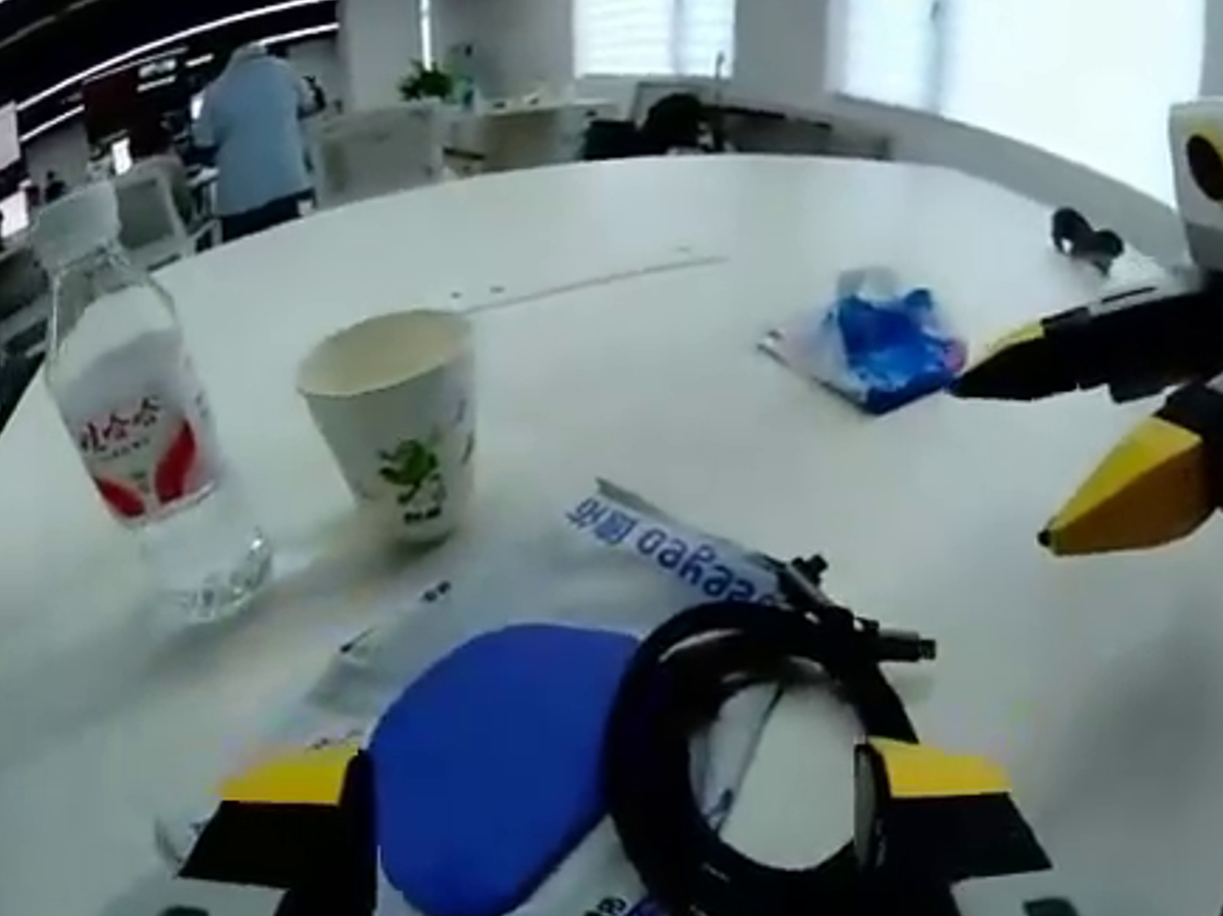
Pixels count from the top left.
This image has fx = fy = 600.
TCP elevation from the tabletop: 0.057 m.
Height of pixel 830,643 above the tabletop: 0.019 m.
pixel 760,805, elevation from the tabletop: 0.000 m.
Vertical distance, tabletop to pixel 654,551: 0.019 m.
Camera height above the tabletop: 0.177 m.
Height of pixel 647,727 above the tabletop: 0.018 m.
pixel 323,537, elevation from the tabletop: 0.000 m.
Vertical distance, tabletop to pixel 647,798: 0.017 m.
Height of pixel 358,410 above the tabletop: 0.075 m.
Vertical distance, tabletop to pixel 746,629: 0.018 m.
